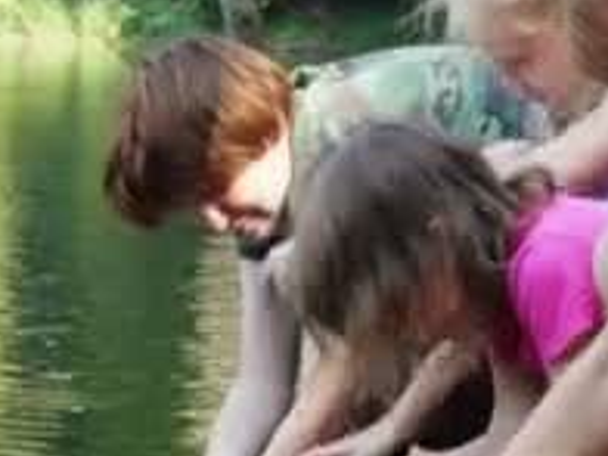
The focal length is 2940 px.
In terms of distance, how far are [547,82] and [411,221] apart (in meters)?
0.68

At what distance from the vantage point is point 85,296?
8.43 meters

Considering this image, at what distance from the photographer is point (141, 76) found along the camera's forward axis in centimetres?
409

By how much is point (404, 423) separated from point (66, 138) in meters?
13.9

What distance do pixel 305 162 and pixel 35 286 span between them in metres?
4.63

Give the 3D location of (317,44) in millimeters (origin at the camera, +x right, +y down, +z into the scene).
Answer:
(158, -2056, 33105)

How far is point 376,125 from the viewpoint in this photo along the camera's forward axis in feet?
11.6

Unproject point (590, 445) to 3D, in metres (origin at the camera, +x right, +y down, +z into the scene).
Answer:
(0.32, 0.24, 3.26)

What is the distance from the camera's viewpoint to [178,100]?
13.3 ft

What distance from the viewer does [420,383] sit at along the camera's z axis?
4422 mm

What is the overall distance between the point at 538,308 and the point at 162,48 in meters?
0.89

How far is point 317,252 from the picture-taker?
3334 millimetres

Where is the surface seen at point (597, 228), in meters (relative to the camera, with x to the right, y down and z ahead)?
(0.35, 0.00, 3.53)

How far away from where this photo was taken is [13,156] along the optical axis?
15.8m

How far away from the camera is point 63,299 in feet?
27.3

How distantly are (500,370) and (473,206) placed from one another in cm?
36

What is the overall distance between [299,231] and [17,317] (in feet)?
14.5

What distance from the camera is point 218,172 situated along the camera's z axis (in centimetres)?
412
